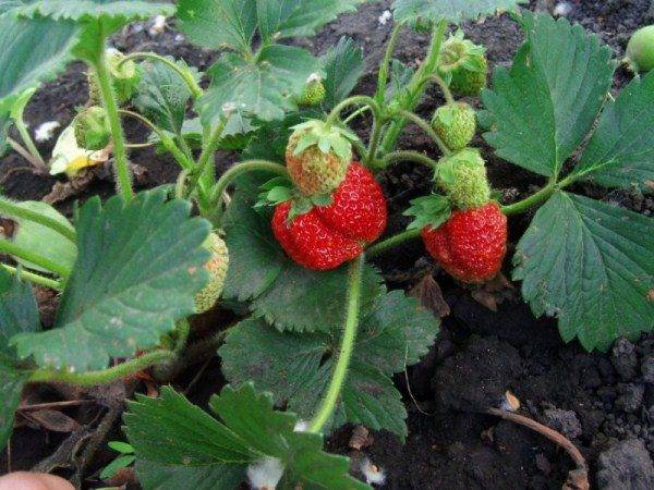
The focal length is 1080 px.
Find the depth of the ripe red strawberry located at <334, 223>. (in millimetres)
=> 383
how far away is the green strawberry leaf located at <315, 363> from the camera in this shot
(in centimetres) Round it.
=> 40
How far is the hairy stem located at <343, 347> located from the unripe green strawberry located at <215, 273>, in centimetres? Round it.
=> 5
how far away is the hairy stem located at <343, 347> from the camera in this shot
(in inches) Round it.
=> 15
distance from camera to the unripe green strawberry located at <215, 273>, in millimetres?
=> 363
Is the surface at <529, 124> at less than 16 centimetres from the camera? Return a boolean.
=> false
